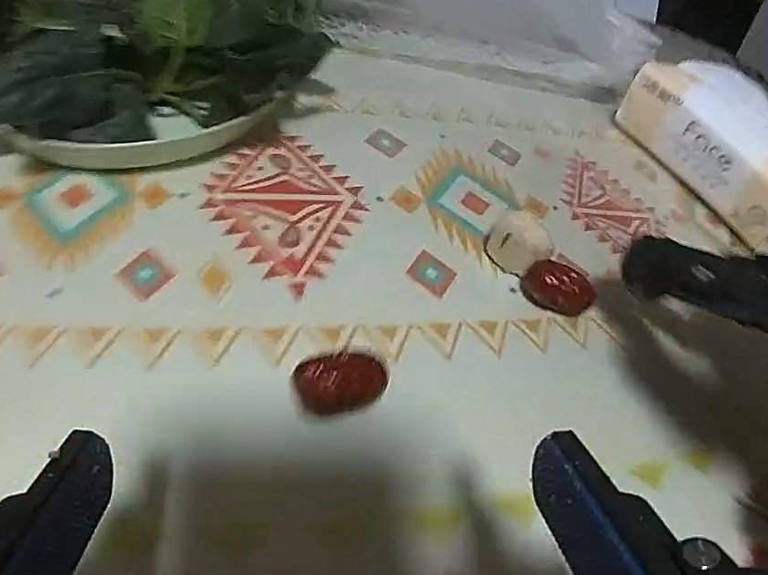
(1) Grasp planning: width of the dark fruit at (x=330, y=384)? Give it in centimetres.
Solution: approx. 1.9 centimetres
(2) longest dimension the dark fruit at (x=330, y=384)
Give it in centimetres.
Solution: approx. 2.9 centimetres
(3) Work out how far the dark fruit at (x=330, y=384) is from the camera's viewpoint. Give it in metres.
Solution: approx. 0.167 metres
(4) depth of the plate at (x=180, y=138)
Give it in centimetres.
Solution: approx. 22.7 centimetres
